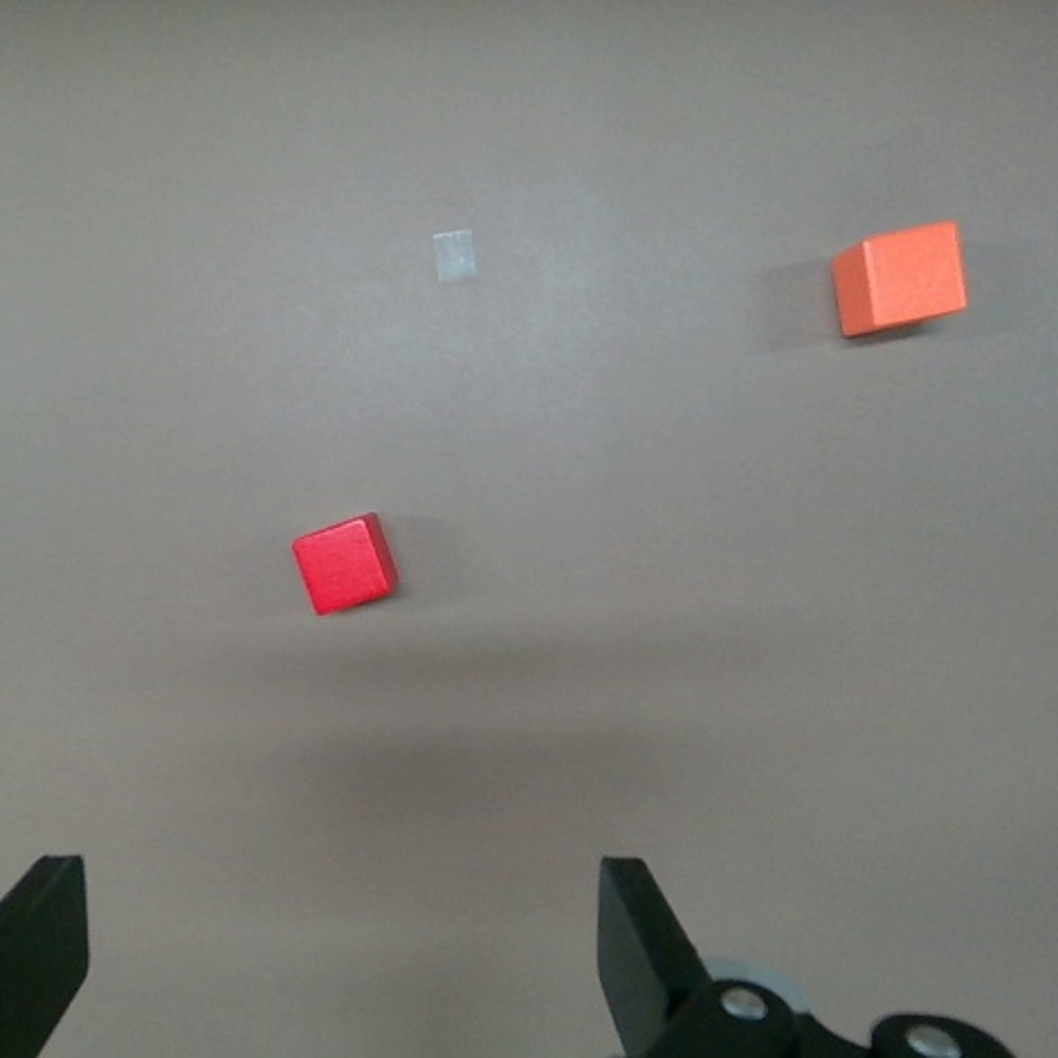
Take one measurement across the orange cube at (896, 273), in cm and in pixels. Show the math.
Physical span ≈ 5.2 cm
Edge pixels: (888, 234), (908, 326)
Span in the image = √((908 − 888)² + (326 − 234)²) = 94 px
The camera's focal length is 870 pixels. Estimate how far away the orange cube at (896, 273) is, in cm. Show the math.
Depth = focal length × physical span / span in the image = 870 × 5.2 / 94 = 48.1 cm
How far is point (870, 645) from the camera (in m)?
0.543
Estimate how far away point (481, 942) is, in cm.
59.3
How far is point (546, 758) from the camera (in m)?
0.573
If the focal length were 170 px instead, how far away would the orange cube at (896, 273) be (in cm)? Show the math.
Depth = focal length × physical span / span in the image = 170 × 5.2 / 94 = 9.4 cm
